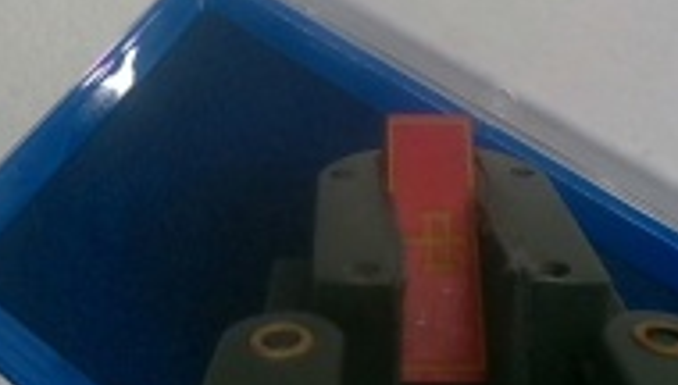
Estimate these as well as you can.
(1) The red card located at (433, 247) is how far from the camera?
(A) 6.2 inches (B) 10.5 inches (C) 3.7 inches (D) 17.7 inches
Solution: (C)
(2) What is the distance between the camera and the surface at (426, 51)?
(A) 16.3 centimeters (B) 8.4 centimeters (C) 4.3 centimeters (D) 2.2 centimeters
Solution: (A)
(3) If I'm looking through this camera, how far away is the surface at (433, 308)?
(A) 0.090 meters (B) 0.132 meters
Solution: (A)
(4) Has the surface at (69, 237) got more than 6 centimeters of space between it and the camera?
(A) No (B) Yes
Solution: (B)
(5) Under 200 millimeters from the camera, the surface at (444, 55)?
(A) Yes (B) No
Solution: (A)
